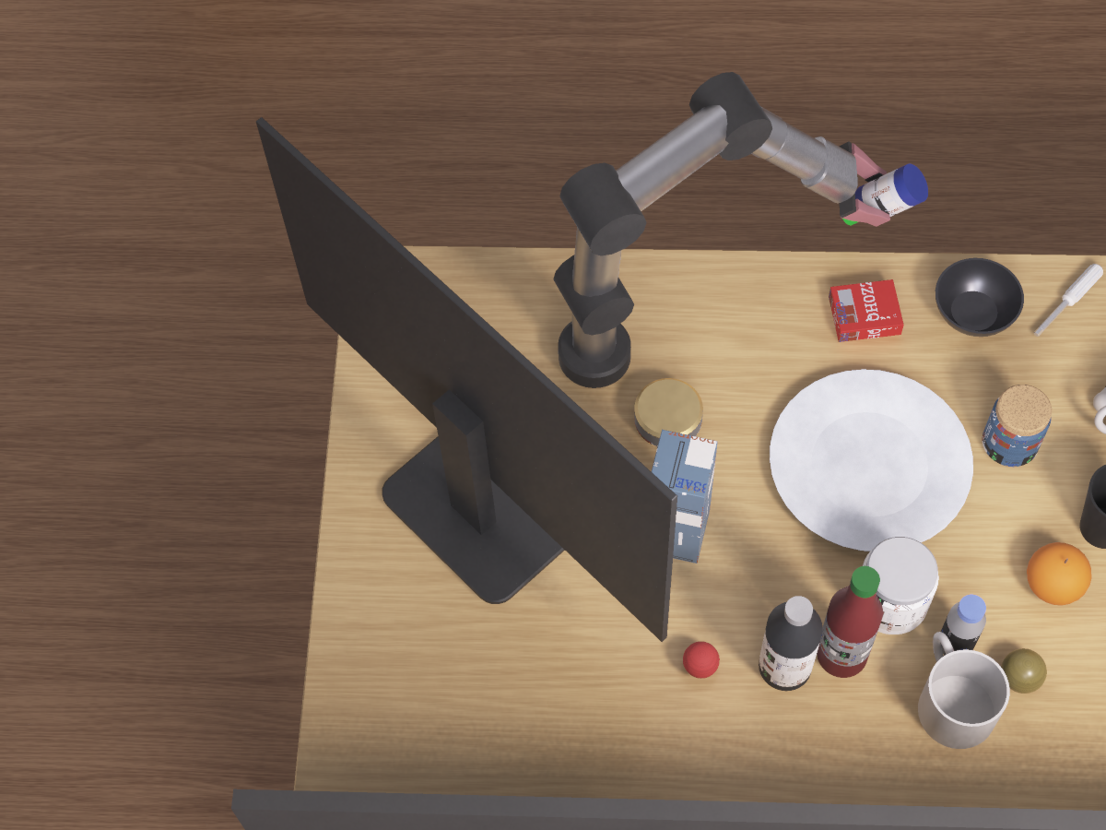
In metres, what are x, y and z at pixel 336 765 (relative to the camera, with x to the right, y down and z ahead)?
(-0.249, 0.404, 2.170)

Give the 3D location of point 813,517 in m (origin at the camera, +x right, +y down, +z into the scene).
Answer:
(0.315, 0.124, 2.279)

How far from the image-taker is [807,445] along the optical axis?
7.656 ft

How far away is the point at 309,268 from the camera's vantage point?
2192 mm

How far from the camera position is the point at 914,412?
2346mm

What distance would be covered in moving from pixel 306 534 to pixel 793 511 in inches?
40.61

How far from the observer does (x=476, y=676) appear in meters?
2.215

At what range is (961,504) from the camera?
89.66 inches

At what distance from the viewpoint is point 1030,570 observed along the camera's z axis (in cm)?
220.9

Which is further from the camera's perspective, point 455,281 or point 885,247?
point 885,247

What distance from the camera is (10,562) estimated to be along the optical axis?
3.036 meters

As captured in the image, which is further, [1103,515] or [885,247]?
[885,247]

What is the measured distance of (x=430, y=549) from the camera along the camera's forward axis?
2288mm

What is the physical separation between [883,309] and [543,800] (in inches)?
33.81

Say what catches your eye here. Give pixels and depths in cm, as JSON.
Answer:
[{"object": "ball", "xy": [1024, 670], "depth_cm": 214.8}, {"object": "bowl", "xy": [979, 297], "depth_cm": 242.6}]

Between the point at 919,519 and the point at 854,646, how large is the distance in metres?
0.239

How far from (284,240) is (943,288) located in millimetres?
1325

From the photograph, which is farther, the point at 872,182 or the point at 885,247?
the point at 885,247
